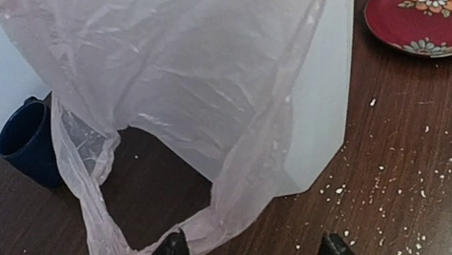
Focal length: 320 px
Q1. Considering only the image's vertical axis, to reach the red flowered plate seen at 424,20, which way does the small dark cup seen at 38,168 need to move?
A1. up

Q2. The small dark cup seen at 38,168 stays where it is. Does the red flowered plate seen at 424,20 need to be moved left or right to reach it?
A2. left

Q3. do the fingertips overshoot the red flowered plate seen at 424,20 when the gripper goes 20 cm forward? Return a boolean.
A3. false

